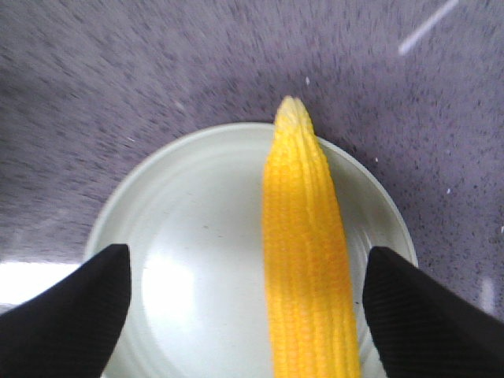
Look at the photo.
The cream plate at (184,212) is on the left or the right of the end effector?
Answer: Left.
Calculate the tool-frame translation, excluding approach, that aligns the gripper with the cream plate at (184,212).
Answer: 42 millimetres to the left / 40 millimetres down.
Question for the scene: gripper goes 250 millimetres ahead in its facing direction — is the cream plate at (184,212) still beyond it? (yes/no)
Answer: No.
